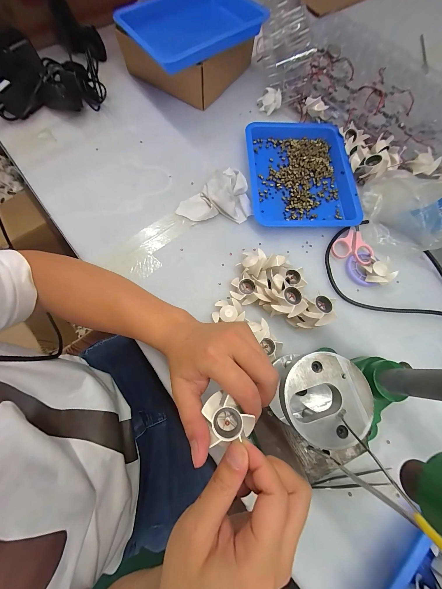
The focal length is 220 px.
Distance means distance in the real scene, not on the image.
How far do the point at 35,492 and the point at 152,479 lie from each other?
246 millimetres

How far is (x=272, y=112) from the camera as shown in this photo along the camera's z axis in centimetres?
42.3

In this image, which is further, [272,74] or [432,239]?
[272,74]

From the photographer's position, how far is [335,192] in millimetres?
380

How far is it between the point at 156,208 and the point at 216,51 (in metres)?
0.276

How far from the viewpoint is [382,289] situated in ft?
1.103

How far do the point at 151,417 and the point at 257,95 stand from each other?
66.1cm

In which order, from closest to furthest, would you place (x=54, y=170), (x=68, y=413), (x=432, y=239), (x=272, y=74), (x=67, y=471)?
(x=67, y=471) < (x=68, y=413) < (x=432, y=239) < (x=54, y=170) < (x=272, y=74)

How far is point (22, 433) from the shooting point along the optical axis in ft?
0.697

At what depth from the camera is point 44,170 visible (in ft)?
1.234

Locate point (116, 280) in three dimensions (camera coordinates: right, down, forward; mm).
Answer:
(-135, -18, 282)

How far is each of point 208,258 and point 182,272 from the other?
4.6 centimetres

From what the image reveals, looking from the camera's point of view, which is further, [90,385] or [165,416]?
[165,416]

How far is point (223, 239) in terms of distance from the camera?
352 mm

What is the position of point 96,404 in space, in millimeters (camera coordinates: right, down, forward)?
(-179, 158, 315)

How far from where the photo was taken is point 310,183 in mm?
384

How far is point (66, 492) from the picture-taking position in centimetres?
23.1

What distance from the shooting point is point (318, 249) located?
0.356 metres

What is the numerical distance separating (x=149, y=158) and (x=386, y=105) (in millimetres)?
449

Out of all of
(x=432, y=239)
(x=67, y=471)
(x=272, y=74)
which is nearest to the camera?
(x=67, y=471)

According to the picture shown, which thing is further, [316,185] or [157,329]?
[316,185]

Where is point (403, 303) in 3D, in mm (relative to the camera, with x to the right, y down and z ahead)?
(271, 13, 325)

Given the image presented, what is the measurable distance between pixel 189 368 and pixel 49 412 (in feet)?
0.708
